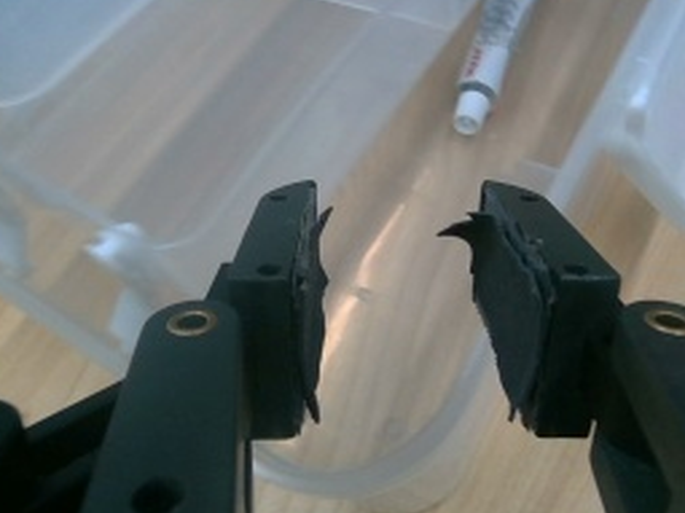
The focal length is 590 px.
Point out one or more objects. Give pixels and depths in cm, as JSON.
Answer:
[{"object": "tube", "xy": [498, 41], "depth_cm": 28.3}]

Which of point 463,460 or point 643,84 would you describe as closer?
point 643,84

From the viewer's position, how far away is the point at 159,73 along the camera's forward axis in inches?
14.23

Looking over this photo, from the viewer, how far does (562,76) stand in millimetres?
293

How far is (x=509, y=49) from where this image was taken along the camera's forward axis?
28.5 centimetres

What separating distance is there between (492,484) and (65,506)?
173 millimetres

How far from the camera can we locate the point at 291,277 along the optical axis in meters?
0.083

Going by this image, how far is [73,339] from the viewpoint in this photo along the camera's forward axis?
281 millimetres

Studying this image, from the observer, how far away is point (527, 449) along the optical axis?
0.211m

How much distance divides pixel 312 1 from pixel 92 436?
344 mm

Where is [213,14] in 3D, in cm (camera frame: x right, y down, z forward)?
(-8.4, -15.9, 37.9)

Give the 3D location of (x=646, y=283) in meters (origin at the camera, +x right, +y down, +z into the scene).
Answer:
(0.122, 0.011, 0.231)

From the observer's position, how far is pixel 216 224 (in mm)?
292

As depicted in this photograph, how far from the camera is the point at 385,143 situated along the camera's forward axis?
11.65 inches

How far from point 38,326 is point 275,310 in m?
0.252

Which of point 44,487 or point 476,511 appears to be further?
point 476,511

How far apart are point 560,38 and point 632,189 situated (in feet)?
0.339
